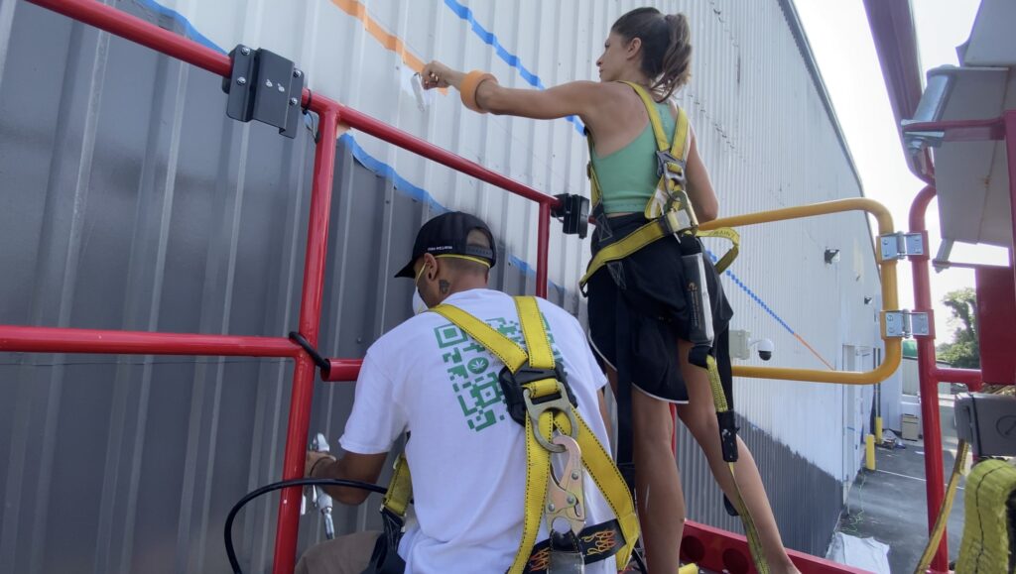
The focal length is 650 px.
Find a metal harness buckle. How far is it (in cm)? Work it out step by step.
Pixel: (567, 489)
Edge pixels: (568, 436), (572, 532)
Apparent span = sqrt((572 - 568)**2 + (532 - 436)**2) = 96 px
True span ~ 18.5 cm
Depth = focal length * true span / apparent span = 650 * 18.5 / 96 = 125.3 cm
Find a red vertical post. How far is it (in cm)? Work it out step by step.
Pixel: (929, 381)
Edge pixels: (923, 189), (941, 570)
Apparent span = sqrt((941 - 923)**2 + (570 - 189)**2) = 381 px
True span ~ 117.2 cm
Depth = focal length * true span / apparent span = 650 * 117.2 / 381 = 199.9 cm
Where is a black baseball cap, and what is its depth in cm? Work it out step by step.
Pixel: (449, 240)
Edge pixels: (395, 274), (490, 230)
Apparent span = sqrt((490 - 395)**2 + (274 - 230)**2) = 105 px
True span ~ 25.8 cm
Depth = focal length * true span / apparent span = 650 * 25.8 / 105 = 159.7 cm
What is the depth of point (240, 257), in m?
1.75
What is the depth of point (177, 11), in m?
1.60
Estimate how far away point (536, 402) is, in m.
1.28
